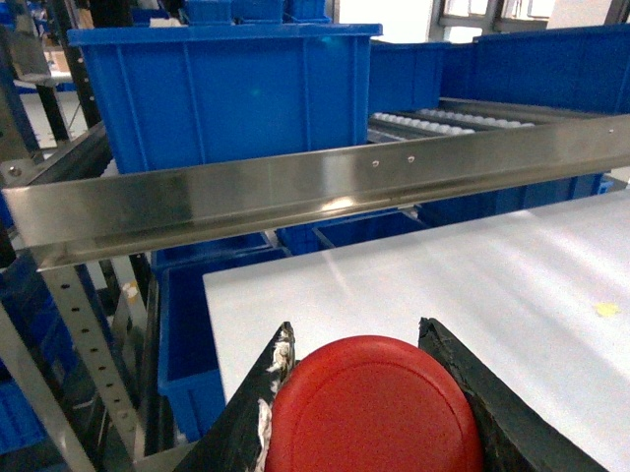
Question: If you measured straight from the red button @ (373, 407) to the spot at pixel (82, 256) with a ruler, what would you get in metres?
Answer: 0.505

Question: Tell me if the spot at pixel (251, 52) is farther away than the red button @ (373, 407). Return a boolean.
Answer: True

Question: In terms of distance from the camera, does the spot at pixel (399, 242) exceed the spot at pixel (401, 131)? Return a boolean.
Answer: False

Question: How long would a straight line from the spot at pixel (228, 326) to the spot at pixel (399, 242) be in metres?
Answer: 0.312

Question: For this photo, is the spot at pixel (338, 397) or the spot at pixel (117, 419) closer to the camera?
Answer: spot at pixel (338, 397)

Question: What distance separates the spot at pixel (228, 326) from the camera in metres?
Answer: 0.497

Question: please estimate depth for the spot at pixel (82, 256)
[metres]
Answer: 0.476

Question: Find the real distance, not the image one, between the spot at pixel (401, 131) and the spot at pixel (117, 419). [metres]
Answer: 0.867

